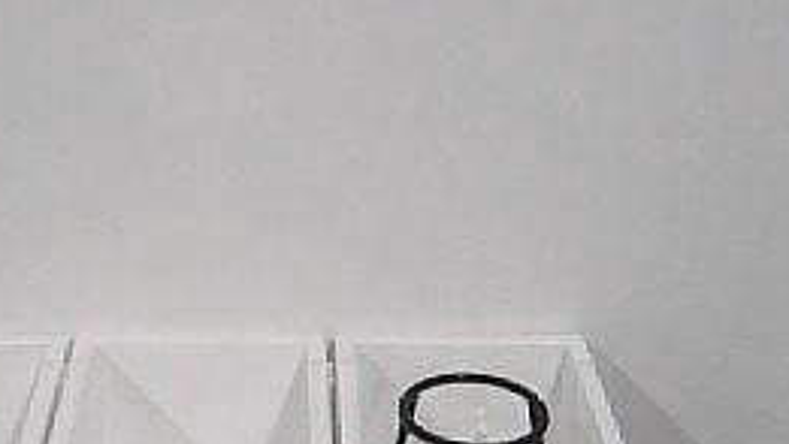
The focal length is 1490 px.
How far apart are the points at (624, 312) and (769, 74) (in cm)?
16.4
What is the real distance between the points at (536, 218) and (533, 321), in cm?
6.8
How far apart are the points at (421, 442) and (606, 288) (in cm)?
14.7
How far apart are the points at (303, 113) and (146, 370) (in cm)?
18.7
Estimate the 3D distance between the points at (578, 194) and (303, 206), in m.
0.16
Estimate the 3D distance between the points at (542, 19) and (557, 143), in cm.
7.3
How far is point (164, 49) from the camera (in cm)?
84.1
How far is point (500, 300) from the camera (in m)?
0.91
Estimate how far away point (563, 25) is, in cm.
84.0
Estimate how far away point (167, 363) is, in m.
0.91
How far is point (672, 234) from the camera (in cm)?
88.9
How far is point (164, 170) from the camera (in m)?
0.88
